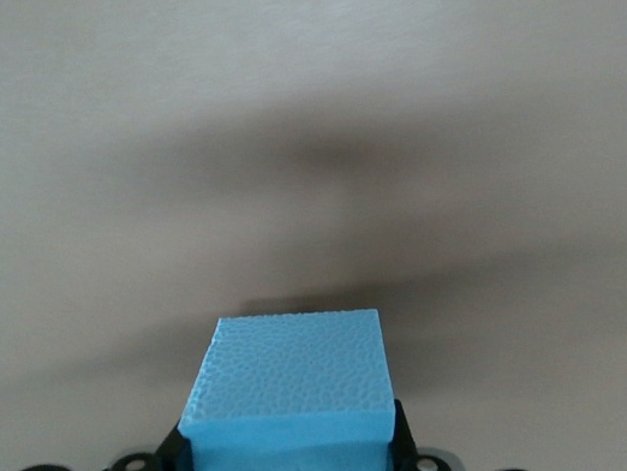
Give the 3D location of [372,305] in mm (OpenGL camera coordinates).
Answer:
(26, -31, -204)

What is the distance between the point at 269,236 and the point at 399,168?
0.195ft

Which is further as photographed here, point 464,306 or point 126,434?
point 126,434

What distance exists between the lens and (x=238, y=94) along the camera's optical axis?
17.6 cm

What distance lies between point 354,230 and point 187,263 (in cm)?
7.2

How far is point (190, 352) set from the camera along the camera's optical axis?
21.3 cm

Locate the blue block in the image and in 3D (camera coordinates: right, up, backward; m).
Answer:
[288,413], at (-0.006, -0.047, -0.121)

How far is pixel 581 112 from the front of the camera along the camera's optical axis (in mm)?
175

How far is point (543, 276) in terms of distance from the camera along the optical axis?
19.7 cm

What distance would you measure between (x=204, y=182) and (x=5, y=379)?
13.9 centimetres

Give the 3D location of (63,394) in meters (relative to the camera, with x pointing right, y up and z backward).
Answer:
(-0.120, -0.076, -0.222)

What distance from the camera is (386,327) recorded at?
207mm

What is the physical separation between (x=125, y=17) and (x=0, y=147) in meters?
0.072

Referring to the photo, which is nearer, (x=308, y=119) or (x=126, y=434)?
(x=308, y=119)

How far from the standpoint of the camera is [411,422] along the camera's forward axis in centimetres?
22.4

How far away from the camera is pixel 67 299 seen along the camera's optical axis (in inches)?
8.09

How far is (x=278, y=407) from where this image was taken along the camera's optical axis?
0.124 metres

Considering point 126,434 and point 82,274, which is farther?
point 126,434
